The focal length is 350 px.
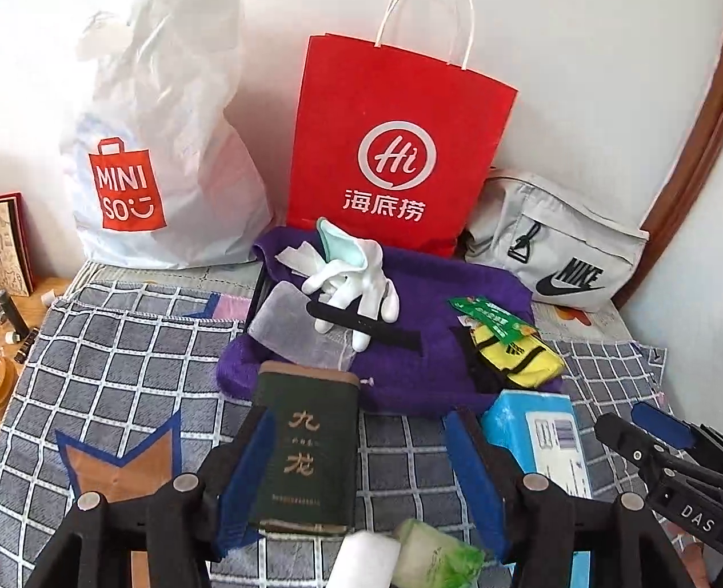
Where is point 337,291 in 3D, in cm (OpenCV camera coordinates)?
(-2.5, -0.3, 36.8)

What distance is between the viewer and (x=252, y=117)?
1.362ft

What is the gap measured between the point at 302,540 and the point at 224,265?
315mm

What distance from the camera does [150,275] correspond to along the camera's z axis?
0.36 meters

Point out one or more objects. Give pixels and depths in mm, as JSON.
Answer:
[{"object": "white gloves", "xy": [355, 282], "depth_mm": 372}, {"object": "purple towel", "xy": [423, 362], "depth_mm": 362}]

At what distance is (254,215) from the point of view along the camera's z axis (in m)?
0.39

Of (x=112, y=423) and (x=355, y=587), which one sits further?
(x=112, y=423)

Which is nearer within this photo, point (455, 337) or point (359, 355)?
point (359, 355)

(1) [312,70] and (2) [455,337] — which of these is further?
(2) [455,337]

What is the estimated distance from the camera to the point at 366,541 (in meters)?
0.17

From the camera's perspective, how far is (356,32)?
13.88 inches

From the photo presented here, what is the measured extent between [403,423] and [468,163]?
0.29 metres

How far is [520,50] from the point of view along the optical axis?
1.212 ft

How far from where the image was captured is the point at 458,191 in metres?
0.40

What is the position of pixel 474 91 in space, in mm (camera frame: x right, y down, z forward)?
(117, -215, 313)

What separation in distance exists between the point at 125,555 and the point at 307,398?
0.19 m

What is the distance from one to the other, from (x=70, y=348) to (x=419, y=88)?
1.449 feet

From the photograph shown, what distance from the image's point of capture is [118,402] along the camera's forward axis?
253mm
